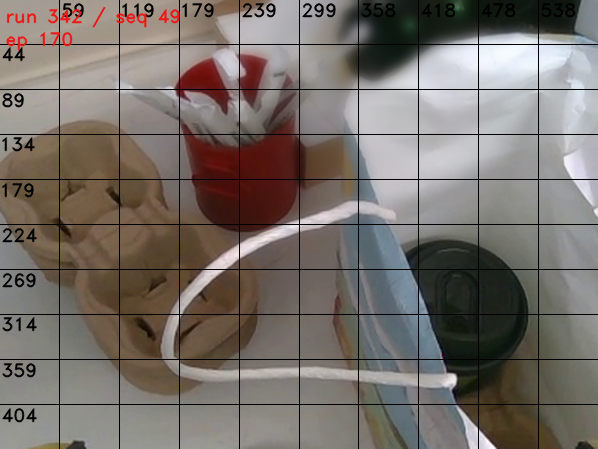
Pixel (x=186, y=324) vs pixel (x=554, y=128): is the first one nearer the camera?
No
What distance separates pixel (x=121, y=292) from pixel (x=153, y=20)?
349 mm
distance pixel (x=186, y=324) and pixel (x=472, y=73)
255 mm
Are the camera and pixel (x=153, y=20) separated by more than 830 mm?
No
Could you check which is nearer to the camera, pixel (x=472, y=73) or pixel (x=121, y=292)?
Pixel (x=472, y=73)
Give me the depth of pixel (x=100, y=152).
462 mm
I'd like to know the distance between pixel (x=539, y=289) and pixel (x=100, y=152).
335 mm
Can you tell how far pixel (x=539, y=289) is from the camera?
353 mm
